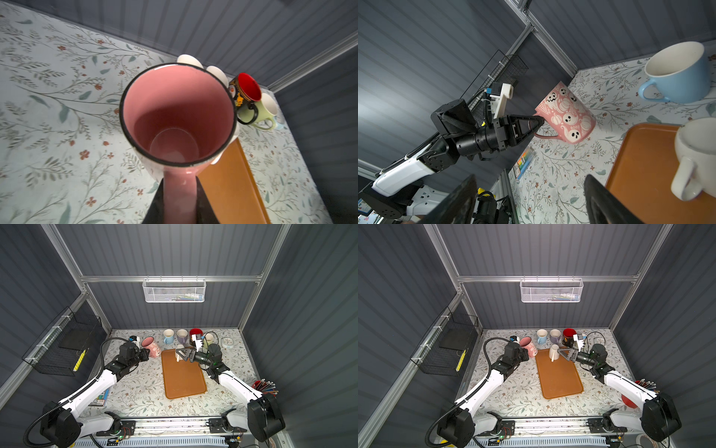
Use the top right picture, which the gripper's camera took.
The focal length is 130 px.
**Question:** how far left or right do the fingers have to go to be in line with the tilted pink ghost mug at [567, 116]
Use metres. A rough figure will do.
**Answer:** 0.08 metres to the right

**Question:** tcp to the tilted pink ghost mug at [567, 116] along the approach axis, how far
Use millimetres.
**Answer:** 162 millimetres

